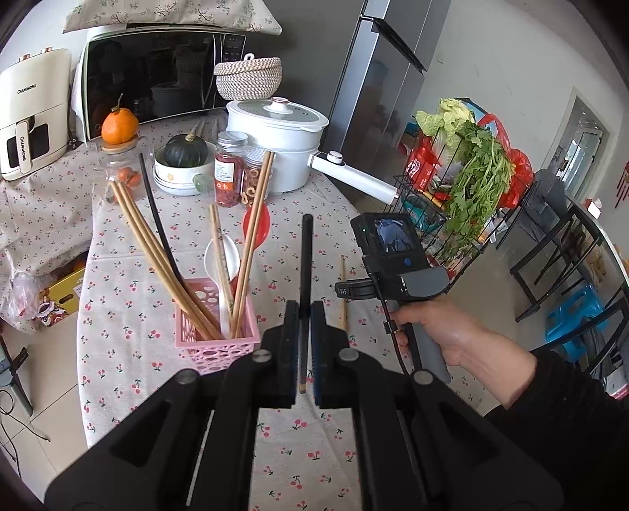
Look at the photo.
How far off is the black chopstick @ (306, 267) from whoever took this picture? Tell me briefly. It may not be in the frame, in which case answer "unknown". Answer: 0.127 m, roughly.
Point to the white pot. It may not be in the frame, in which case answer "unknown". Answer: (275, 130)
